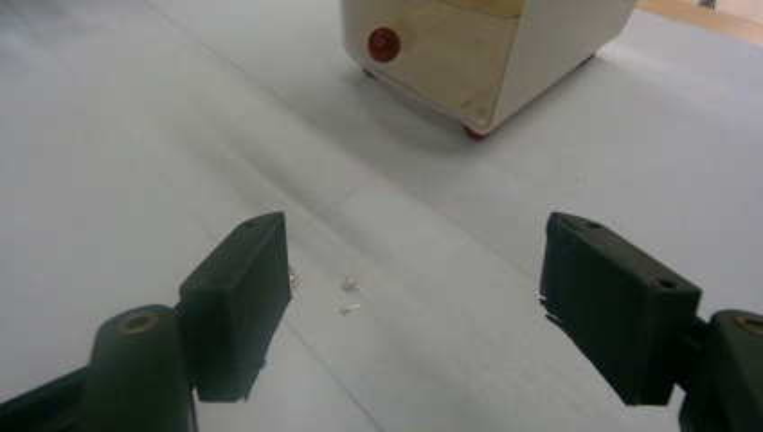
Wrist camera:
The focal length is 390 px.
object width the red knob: 17 mm
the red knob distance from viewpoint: 200 mm
